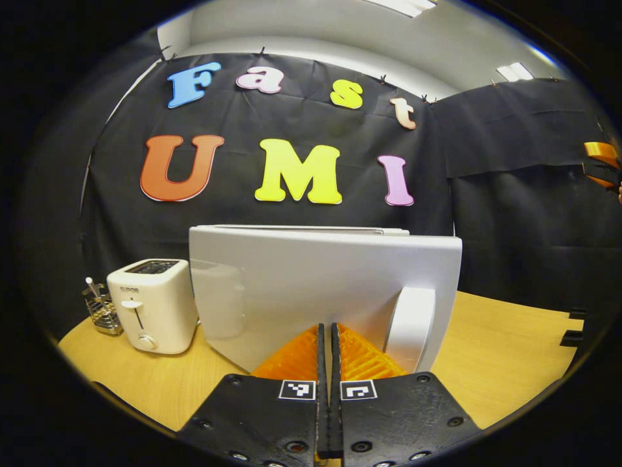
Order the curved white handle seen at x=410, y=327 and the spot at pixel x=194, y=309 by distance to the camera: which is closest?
The curved white handle seen at x=410, y=327, I think.
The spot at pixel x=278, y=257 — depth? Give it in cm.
Looks like 16.4 centimeters.
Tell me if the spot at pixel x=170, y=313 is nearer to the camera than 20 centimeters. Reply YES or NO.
NO
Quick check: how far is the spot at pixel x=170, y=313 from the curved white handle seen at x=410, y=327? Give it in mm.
roughly 311 millimeters
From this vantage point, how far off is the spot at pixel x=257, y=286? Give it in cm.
Somewhere near 17.7 centimeters.
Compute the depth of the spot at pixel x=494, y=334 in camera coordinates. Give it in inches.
I'd estimate 10.0 inches.
